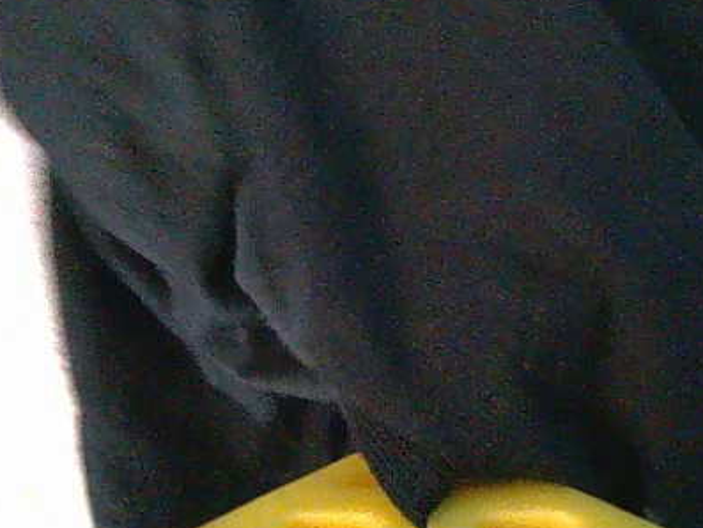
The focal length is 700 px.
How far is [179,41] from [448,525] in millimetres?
126

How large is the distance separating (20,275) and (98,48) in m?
0.193

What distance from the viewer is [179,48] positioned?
0.517 ft

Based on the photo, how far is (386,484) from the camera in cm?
8.0

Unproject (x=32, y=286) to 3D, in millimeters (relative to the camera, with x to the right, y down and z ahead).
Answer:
(-141, 9, 321)

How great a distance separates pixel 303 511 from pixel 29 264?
0.290 m

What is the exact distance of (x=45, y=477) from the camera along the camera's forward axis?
0.281m

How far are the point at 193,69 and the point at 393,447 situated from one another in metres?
0.103

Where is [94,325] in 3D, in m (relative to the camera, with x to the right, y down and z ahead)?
(-0.069, 0.016, 0.194)

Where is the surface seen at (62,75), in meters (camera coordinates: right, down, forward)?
(-0.068, -0.045, 0.167)

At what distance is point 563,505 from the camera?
0.235ft

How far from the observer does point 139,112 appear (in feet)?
0.530

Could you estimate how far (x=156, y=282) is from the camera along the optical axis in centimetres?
17.9

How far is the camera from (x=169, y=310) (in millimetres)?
178

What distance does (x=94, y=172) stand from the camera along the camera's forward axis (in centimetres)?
16.5

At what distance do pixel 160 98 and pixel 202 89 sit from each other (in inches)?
0.44

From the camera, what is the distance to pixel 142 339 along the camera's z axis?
197mm
